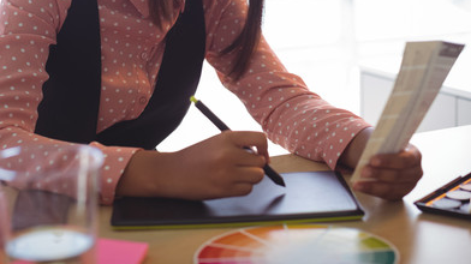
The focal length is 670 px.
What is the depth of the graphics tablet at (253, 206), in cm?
79.5
